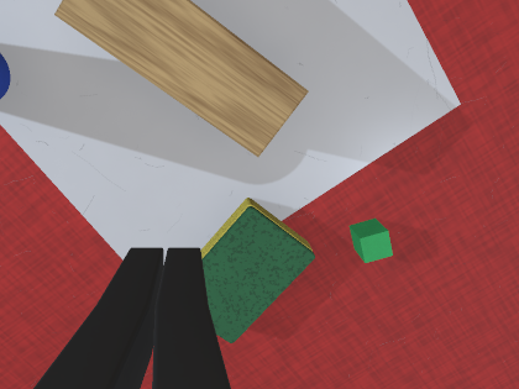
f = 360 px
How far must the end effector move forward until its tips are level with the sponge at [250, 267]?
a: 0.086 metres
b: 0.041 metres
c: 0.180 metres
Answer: c
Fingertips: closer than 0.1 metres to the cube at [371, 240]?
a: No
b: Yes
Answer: a
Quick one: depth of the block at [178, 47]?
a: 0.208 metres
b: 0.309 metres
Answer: a
